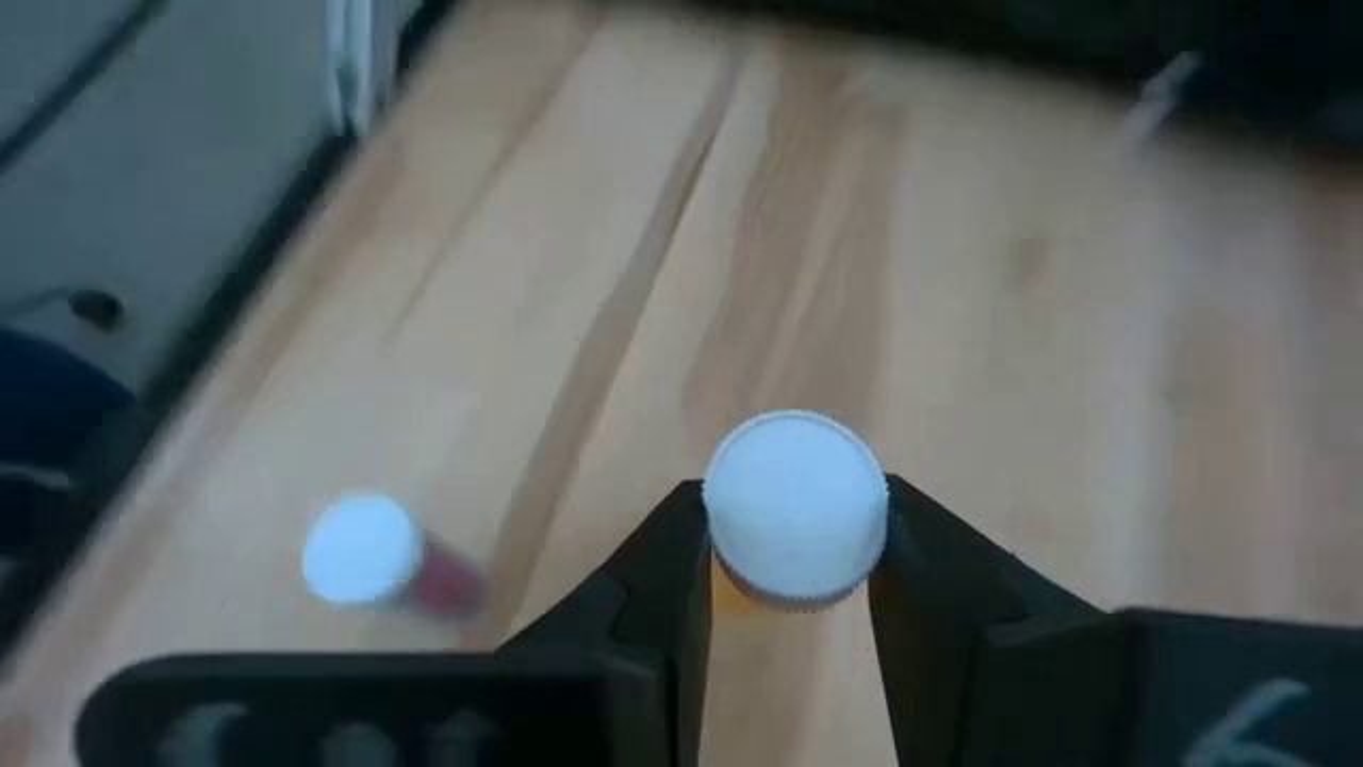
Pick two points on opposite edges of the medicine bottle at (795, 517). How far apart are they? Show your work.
Physical size ≈ 3.0 cm
Edge pixels: (795, 410), (795, 612)
Apparent size = 612 − 410 = 202 px
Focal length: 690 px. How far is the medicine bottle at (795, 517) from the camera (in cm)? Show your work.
Distance from the camera = focal length × physical size / apparent size = 690 × 3.0 / 202 = 10.2 cm
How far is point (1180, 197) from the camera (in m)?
0.274
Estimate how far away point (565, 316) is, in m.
0.252
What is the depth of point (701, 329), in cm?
24.9
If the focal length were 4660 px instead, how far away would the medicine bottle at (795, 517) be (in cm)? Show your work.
Distance from the camera = focal length × physical size / apparent size = 4660 × 3.0 / 202 = 69.2 cm
